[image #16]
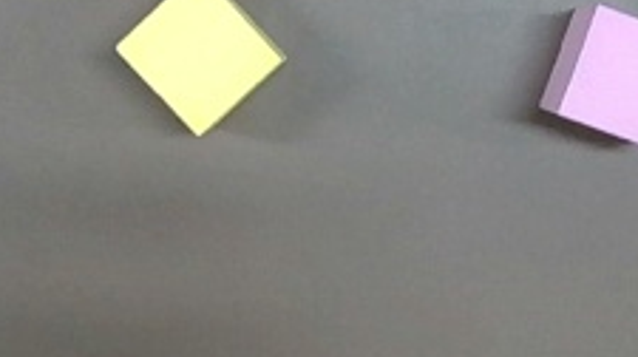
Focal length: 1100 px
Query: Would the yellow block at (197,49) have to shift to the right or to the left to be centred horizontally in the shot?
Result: right
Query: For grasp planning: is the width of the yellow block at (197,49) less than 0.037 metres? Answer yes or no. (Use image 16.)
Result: no
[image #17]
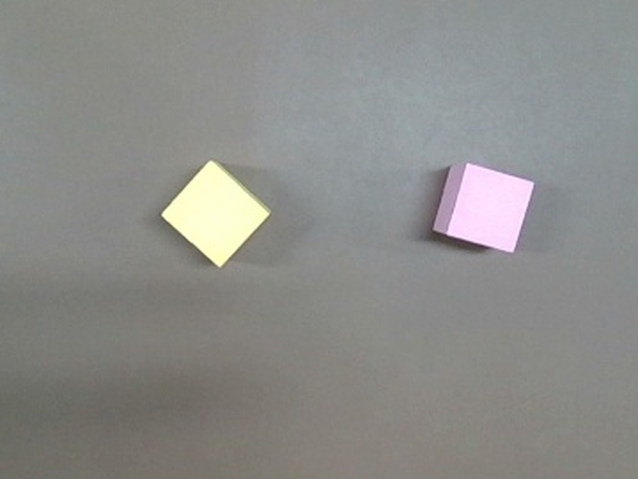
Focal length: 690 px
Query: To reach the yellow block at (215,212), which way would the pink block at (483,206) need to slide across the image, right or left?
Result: left
